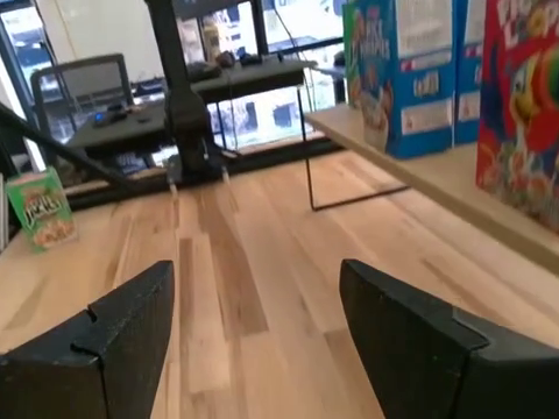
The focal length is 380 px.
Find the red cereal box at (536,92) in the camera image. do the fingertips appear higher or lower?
Lower.

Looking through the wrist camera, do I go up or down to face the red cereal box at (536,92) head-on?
Up.

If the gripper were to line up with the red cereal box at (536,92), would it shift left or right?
Right.

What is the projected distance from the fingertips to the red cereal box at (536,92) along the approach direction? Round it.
8 cm.

